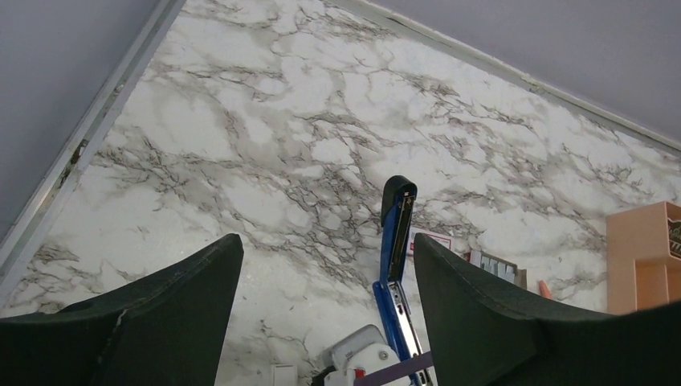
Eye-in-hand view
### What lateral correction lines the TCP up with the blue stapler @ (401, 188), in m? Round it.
right by 0.06 meters

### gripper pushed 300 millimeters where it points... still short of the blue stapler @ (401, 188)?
no

